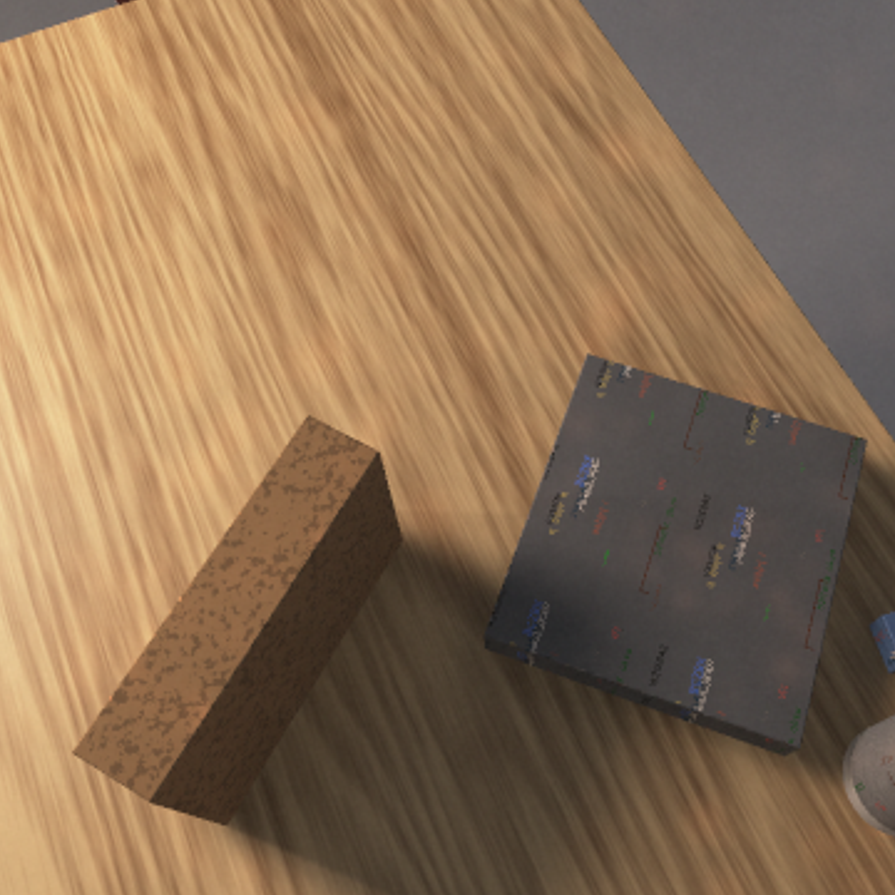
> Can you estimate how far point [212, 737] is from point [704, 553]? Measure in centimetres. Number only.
27.5
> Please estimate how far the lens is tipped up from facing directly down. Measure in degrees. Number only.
24
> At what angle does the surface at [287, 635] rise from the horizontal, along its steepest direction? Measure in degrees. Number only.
90
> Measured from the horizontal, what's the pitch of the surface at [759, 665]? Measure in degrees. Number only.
0
